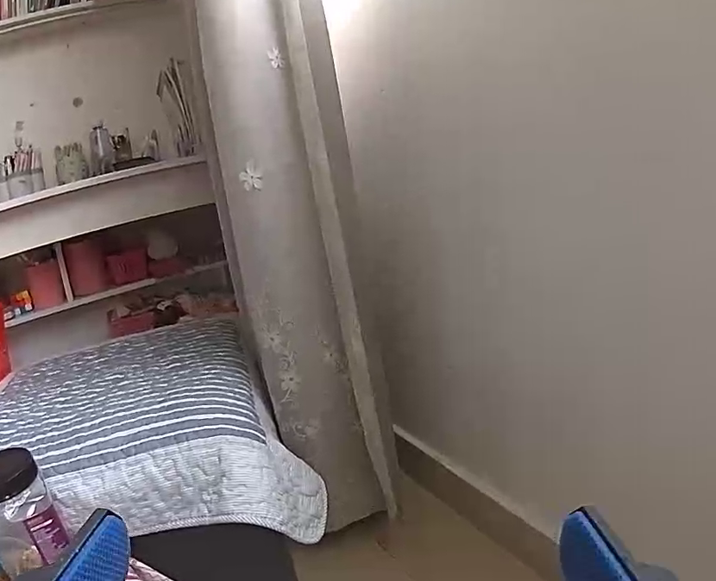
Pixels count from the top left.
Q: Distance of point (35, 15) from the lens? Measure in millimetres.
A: 1112
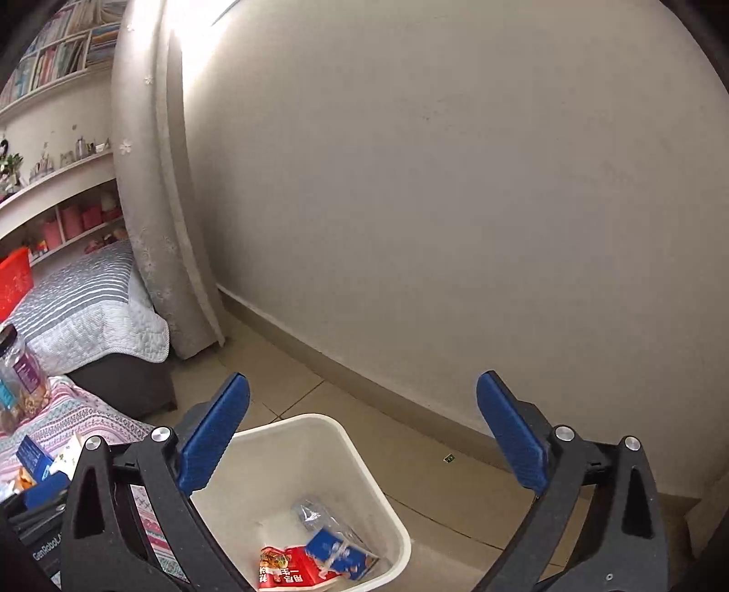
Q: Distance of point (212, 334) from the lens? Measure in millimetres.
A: 747
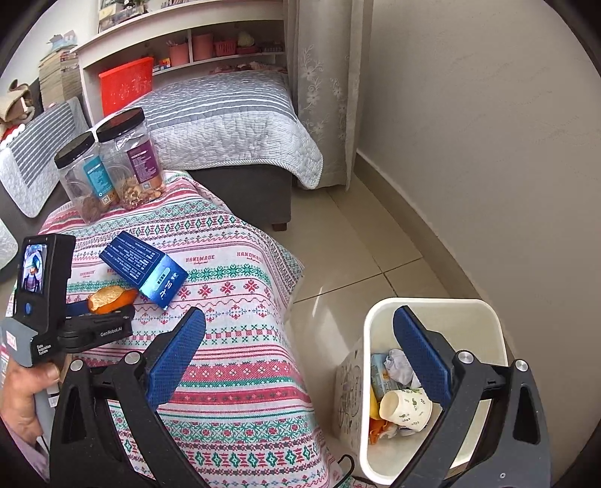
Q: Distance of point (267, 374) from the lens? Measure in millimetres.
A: 200
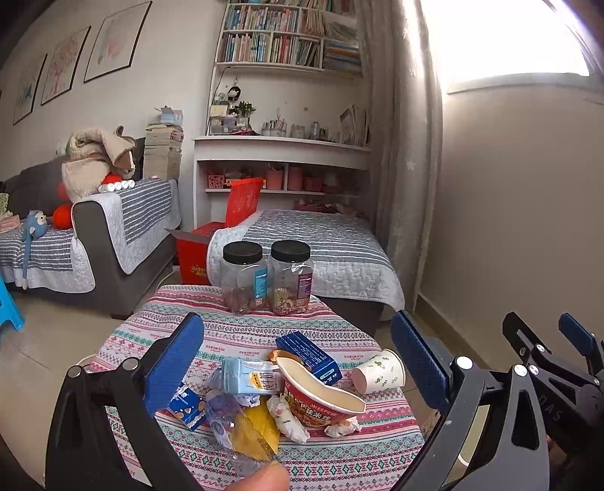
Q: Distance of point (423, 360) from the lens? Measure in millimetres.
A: 77
